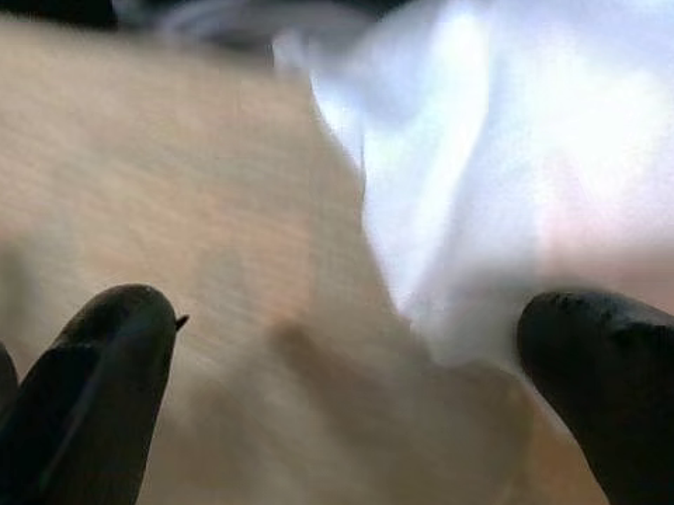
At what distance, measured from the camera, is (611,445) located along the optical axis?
82mm

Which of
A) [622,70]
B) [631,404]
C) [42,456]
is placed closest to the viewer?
[42,456]

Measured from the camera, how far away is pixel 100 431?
66 millimetres

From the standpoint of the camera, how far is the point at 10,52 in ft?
0.498

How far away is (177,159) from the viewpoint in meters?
0.149

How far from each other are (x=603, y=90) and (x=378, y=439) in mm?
115

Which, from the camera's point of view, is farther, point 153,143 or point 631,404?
point 153,143

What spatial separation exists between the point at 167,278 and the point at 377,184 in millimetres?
80

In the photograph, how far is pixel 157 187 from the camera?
0.510 ft

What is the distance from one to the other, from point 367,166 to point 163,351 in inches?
2.27

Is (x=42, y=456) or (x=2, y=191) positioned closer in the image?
(x=42, y=456)

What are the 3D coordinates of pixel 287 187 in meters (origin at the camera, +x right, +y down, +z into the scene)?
(-0.013, -0.016, 0.141)

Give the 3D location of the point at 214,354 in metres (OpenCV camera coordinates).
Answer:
(-0.039, 0.033, 0.179)

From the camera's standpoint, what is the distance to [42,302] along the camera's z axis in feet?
0.615

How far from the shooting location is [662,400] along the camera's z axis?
0.238ft

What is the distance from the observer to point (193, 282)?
0.168 metres

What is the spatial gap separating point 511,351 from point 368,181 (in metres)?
0.048

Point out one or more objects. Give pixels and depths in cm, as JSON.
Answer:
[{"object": "white cloth", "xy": [534, 143], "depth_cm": 11.1}]
